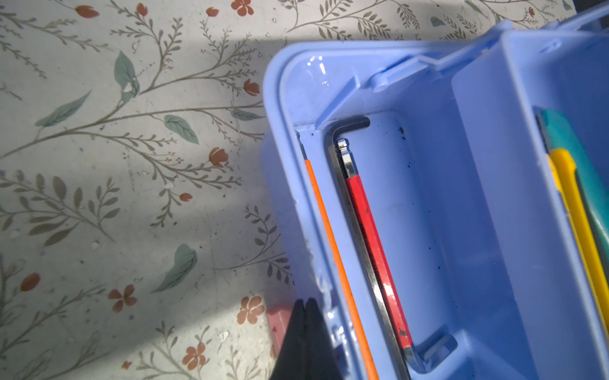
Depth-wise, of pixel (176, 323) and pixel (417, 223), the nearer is pixel (176, 323).
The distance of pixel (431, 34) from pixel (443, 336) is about twenty-eight centimetres.
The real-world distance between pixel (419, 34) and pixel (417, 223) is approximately nineteen centimetres.
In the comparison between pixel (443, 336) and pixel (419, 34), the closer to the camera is pixel (443, 336).
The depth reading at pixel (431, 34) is twenty-three centimetres.
